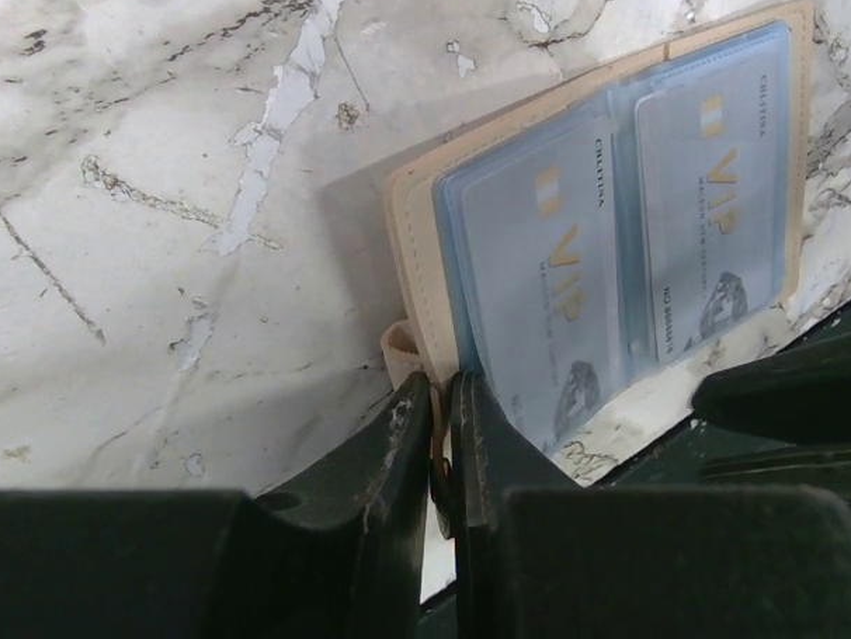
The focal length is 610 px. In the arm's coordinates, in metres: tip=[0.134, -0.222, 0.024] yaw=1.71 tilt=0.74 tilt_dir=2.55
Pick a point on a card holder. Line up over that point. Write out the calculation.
Card holder: at (596, 221)
Where the gripper would land: (446, 386)
Gap right in the image ≈ 0.049 m
Gap up in the image ≈ 0.034 m
Image right, in the arm's axes = (cos(yaw), sin(yaw)) = (cos(1.71), sin(1.71)) = (-0.139, 0.990)
Image up, in the arm's axes = (-sin(yaw), cos(yaw)) = (-0.990, -0.139)
Move = gap right × image right + gap up × image up = 0.049 × (-0.139, 0.990) + 0.034 × (-0.990, -0.139) = (-0.040, 0.044) m
Target = tip + move = (0.134, -0.222) + (-0.040, 0.044) = (0.094, -0.178) m
Length of the move = √((-0.040)² + 0.044²) = 0.059 m
Lined up already (within 0.02 m)? 0.059 ≥ 0.02, so no
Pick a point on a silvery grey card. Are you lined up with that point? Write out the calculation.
Silvery grey card: at (538, 207)
Where the gripper would land: (446, 386)
Gap right in the image ≈ 0.029 m
Gap up in the image ≈ 0.040 m
Image right, in the arm's axes = (cos(yaw), sin(yaw)) = (cos(1.71), sin(1.71)) = (-0.139, 0.990)
Image up, in the arm's axes = (-sin(yaw), cos(yaw)) = (-0.990, -0.139)
Move = gap right × image right + gap up × image up = 0.029 × (-0.139, 0.990) + 0.040 × (-0.990, -0.139) = (-0.044, 0.023) m
Target = tip + move = (0.134, -0.222) + (-0.044, 0.023) = (0.090, -0.199) m
Length of the move = √((-0.044)² + 0.023²) = 0.050 m
Lined up (within 0.02 m)? 0.050 ≥ 0.02, so no
